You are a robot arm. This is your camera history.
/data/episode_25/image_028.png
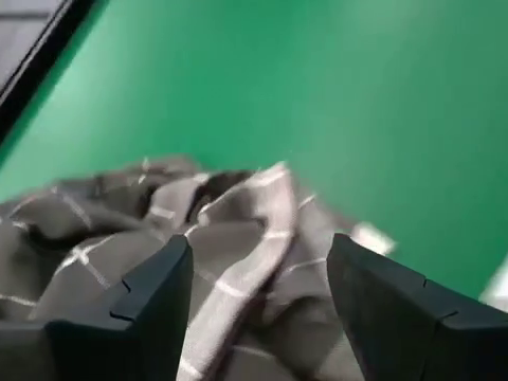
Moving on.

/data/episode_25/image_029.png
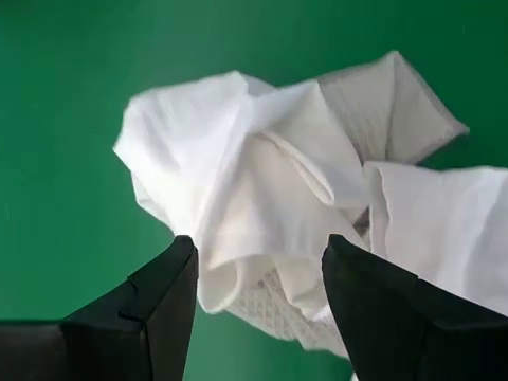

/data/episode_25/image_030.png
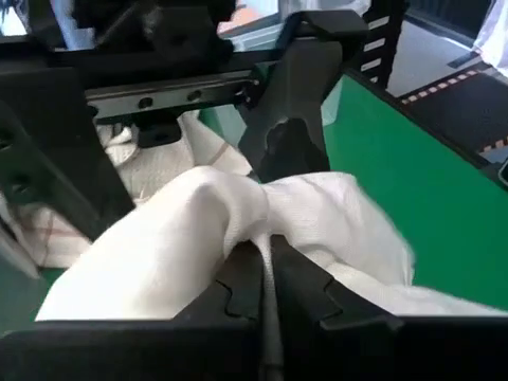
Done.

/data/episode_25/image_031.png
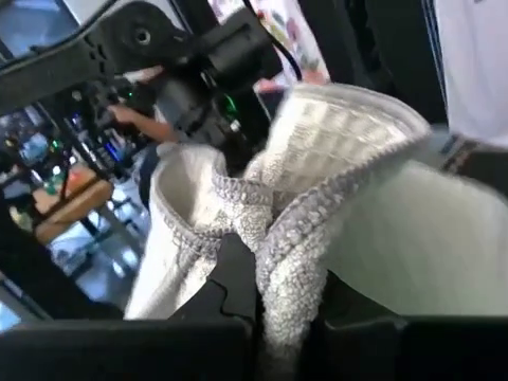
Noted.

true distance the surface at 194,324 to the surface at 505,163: 194 cm
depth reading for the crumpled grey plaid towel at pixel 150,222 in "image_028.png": 19 cm
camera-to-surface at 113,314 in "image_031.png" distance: 45 cm
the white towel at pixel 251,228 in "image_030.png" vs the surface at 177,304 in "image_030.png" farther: The white towel at pixel 251,228 in "image_030.png"
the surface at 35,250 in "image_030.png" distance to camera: 35 cm
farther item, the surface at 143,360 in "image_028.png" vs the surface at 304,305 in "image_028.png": The surface at 304,305 in "image_028.png"
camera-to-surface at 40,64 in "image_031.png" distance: 30 cm
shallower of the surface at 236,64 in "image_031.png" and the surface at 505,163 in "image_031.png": The surface at 236,64 in "image_031.png"
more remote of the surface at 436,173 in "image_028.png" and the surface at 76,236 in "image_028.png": The surface at 436,173 in "image_028.png"
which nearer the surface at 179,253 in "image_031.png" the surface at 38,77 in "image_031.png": The surface at 179,253 in "image_031.png"
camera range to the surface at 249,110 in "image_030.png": 16 cm
